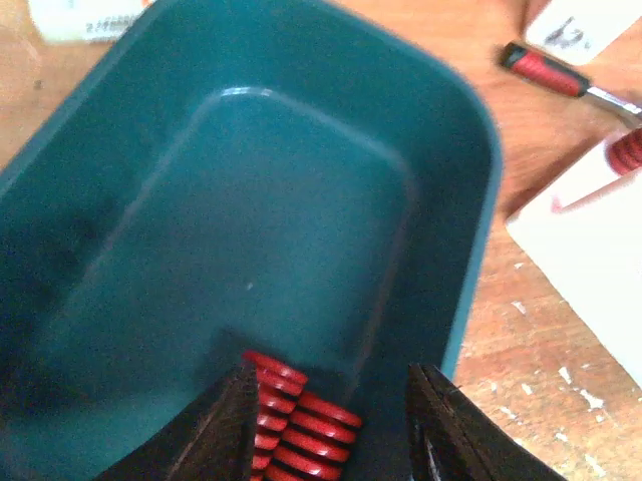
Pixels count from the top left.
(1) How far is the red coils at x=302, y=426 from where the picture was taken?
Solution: ~15.6 centimeters
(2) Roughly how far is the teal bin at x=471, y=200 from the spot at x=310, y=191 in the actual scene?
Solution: ~8.6 centimeters
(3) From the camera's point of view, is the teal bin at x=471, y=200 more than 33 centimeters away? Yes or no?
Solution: no
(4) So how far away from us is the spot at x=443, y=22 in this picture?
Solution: ~29.0 centimeters
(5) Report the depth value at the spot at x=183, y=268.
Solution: ~18.8 centimeters
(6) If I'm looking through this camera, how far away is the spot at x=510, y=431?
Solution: ~20.2 centimeters
